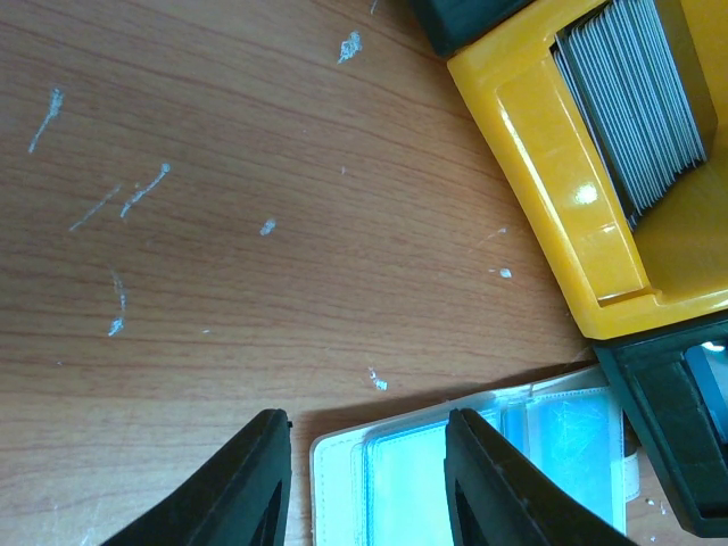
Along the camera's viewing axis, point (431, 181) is 17.4 cm out.
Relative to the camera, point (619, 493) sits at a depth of 20.7 cm.
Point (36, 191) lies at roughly 12.1 cm from the camera.
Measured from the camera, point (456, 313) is 18.0 cm away.
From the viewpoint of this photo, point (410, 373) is 17.2 cm away.
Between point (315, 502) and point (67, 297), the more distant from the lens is point (315, 502).
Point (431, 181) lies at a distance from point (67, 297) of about 12.8 cm.
